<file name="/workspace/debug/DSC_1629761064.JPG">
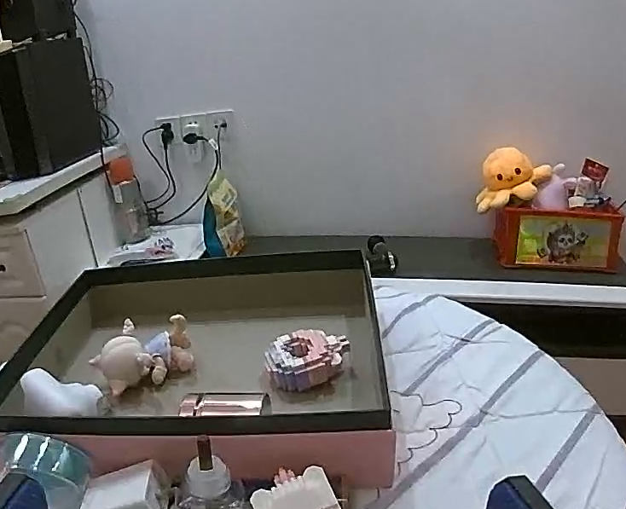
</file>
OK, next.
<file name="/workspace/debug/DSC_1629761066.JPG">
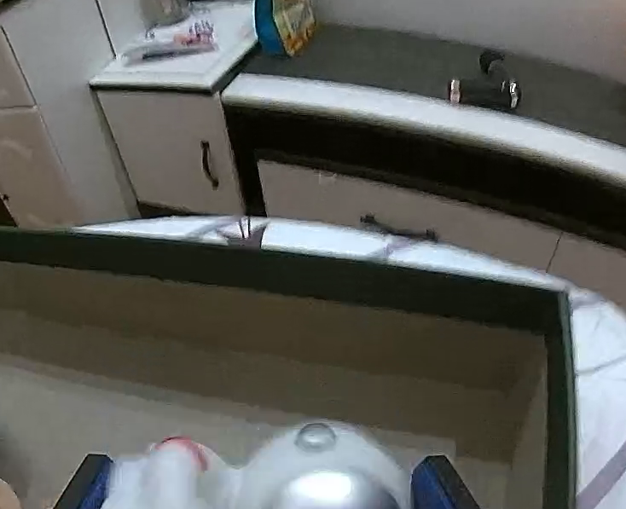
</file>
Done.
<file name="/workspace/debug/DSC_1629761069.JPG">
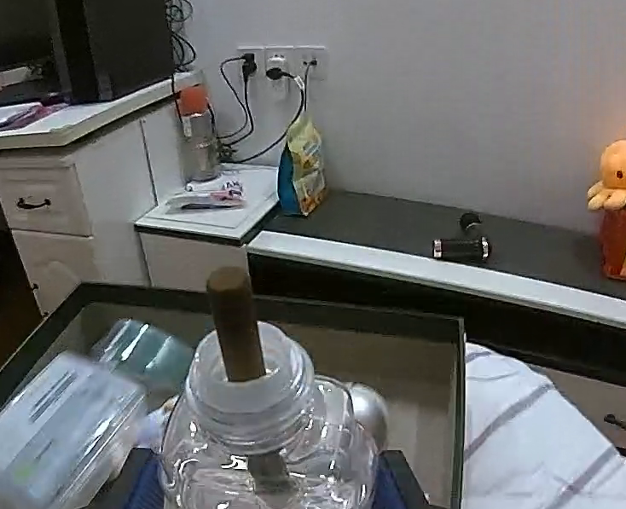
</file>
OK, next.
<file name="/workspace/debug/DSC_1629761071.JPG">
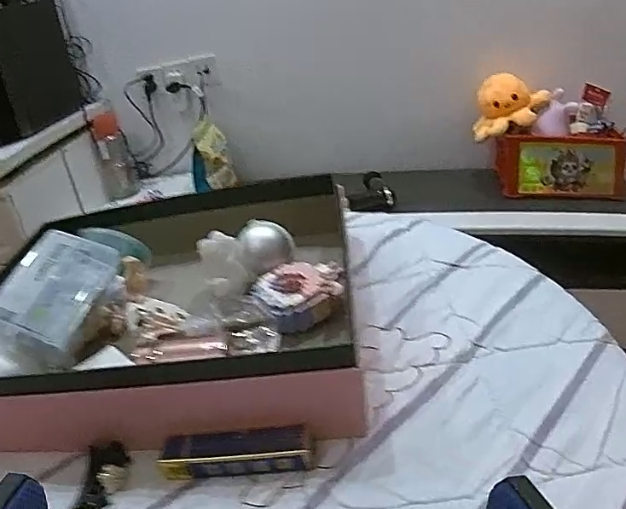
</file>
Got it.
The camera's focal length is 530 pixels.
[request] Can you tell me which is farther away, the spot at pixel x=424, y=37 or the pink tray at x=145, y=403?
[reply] The spot at pixel x=424, y=37.
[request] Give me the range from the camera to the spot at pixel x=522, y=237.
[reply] About 1.08 meters.
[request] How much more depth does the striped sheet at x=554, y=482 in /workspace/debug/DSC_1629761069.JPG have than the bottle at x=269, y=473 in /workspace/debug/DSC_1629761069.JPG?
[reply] About 0.16 meters.
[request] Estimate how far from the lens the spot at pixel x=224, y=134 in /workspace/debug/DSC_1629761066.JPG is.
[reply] About 0.99 meters.
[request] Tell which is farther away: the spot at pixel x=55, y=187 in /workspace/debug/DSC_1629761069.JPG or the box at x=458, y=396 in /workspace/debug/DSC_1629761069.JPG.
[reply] The spot at pixel x=55, y=187 in /workspace/debug/DSC_1629761069.JPG.
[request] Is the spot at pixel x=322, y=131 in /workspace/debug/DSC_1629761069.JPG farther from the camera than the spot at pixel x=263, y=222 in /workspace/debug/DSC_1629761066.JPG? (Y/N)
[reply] Y.
